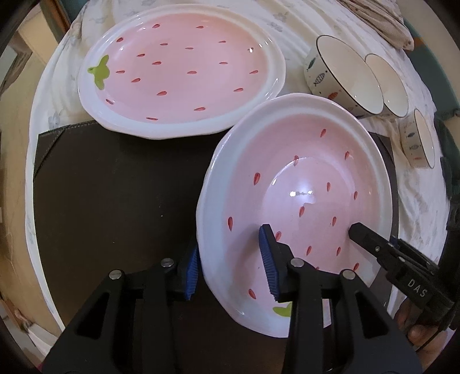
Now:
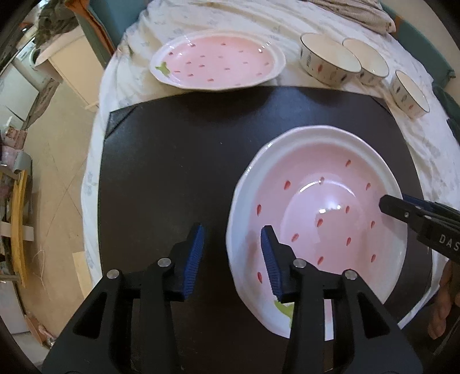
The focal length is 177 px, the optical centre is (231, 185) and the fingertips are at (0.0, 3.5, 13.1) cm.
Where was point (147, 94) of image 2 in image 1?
[75, 113]
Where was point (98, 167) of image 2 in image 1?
[32, 210]
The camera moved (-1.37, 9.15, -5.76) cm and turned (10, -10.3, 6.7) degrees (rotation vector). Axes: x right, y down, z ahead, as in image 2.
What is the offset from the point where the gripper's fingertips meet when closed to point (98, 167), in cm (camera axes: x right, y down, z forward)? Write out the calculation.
Match in image 1: (32, 210)
Lens distortion: too large to triangulate
Depth by eye ≈ 16.7 cm
Right of the camera ≈ -15.9 cm
Down from the camera ≈ -2.0 cm
From the fingertips = (right, down, depth) − fingertips = (-15.9, -2.0, 16.7) − (0.0, 3.5, 13.1) = (-15.9, -5.5, 3.6) cm
Would closing now pinch that exact spot? no
